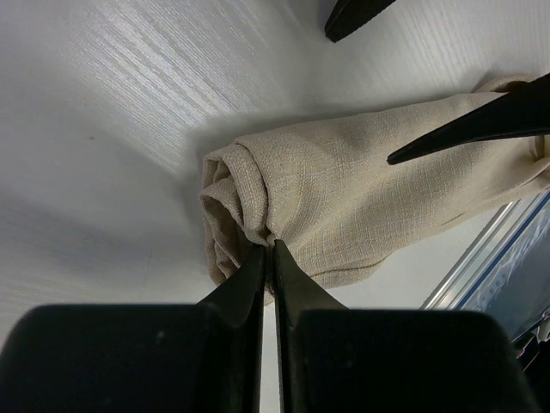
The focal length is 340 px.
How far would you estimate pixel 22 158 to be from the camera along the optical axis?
101 millimetres

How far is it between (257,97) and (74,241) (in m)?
0.09

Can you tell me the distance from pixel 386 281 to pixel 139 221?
0.616ft

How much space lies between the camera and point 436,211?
0.596 ft

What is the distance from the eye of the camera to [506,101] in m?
0.09

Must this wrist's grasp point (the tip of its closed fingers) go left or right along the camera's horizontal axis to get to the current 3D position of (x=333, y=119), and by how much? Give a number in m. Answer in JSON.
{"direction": "right", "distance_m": 0.029}

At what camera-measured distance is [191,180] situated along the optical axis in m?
0.13

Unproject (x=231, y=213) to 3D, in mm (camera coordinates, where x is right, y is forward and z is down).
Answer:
(-16, 125, 2)

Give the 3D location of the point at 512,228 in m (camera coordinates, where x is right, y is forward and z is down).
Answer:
(0.238, 0.335, 0.020)

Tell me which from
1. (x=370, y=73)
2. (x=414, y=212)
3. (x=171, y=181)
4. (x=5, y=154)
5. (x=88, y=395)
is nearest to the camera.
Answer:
(x=88, y=395)

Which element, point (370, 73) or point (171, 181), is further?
point (370, 73)

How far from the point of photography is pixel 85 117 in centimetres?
10.5

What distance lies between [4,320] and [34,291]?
14 mm

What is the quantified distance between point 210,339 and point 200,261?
0.390ft

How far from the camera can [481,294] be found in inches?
14.53

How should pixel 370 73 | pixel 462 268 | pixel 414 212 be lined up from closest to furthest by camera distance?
1. pixel 370 73
2. pixel 414 212
3. pixel 462 268

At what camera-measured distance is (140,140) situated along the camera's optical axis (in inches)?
4.59

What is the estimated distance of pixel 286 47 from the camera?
0.424 feet

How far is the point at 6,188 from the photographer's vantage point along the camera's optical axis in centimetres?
10.2

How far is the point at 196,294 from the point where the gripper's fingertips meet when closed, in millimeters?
43

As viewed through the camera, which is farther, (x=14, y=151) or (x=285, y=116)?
(x=285, y=116)

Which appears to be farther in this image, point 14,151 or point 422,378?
point 14,151

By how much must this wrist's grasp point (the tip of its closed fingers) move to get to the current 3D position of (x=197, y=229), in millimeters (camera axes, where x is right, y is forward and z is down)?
(-30, -5, -9)

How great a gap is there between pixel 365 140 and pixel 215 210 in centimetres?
7.1

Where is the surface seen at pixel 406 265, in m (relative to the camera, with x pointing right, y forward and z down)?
(0.100, 0.257, 0.044)

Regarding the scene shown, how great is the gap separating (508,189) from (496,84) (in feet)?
0.23

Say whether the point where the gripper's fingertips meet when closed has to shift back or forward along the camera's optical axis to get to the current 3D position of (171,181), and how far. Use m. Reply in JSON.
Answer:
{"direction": "back", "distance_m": 0.020}
